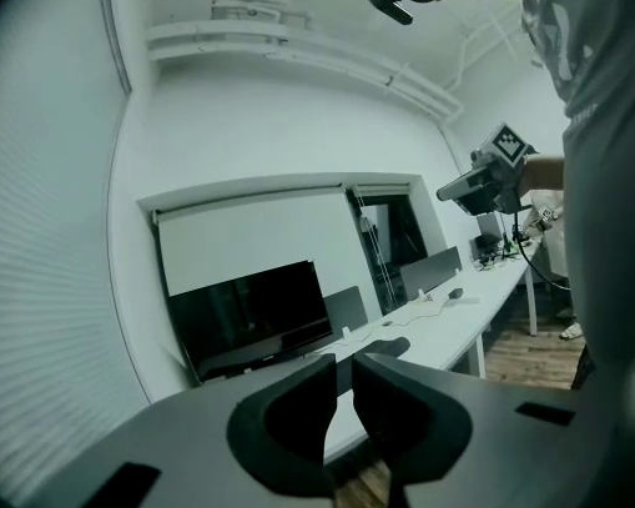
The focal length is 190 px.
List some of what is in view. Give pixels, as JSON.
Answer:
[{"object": "mat", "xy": [388, 346]}]

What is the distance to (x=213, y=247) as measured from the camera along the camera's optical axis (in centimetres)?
105.0

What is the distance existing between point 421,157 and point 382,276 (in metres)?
1.400

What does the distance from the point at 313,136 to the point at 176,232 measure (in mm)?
1122

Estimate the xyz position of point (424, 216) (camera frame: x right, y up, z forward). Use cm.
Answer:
(106.5, 39.0, 167.8)

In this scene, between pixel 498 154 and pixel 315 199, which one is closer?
pixel 498 154

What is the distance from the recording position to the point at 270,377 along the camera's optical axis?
7.5 cm

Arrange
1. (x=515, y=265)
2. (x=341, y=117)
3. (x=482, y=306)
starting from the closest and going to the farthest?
(x=482, y=306), (x=515, y=265), (x=341, y=117)

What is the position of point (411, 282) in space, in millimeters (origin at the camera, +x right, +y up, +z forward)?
(645, -199, 1187)

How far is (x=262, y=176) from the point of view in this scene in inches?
42.86

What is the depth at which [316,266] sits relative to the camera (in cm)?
122.2

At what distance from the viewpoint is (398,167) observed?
1.544 m

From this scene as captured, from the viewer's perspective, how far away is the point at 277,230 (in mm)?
1194

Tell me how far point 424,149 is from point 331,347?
2285 mm

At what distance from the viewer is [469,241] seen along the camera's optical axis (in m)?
1.712

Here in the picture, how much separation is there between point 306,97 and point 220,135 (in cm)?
83.7

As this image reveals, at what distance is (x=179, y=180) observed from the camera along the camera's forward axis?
3.030 ft

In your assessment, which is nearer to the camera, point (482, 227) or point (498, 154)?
point (498, 154)
